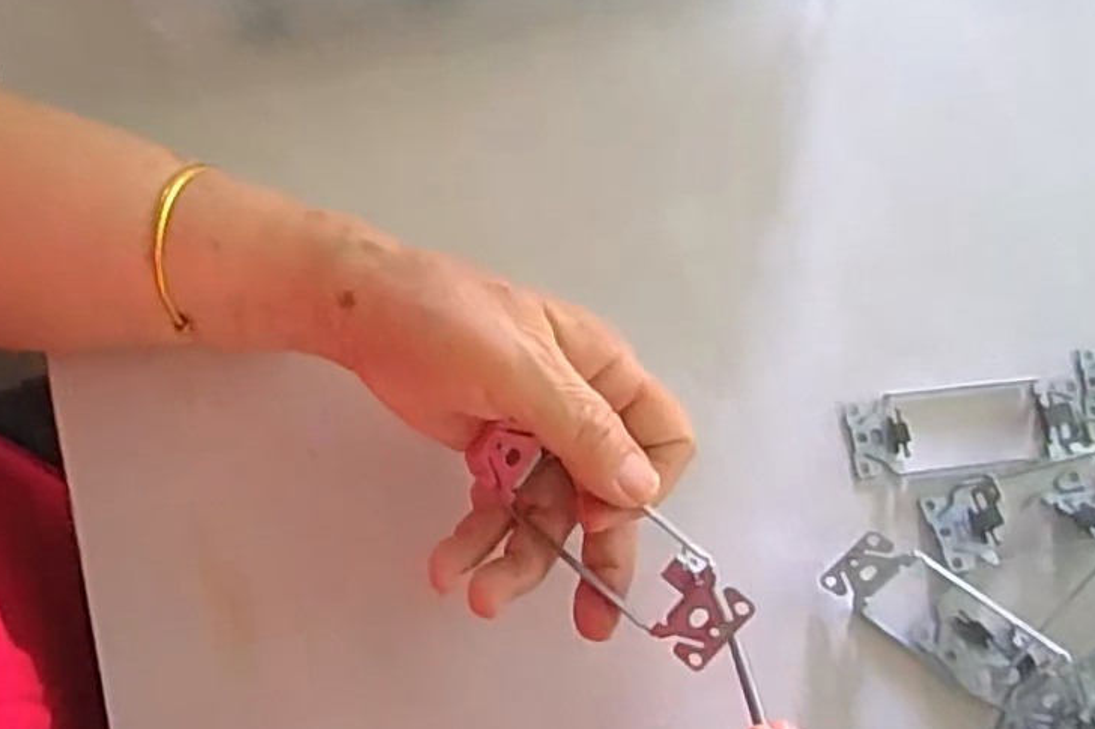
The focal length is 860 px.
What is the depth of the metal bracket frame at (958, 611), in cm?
34.9
